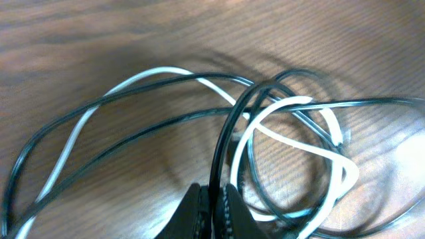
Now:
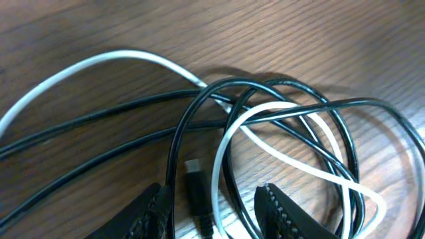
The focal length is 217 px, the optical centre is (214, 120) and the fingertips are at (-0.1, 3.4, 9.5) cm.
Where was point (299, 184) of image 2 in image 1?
[294, 159]
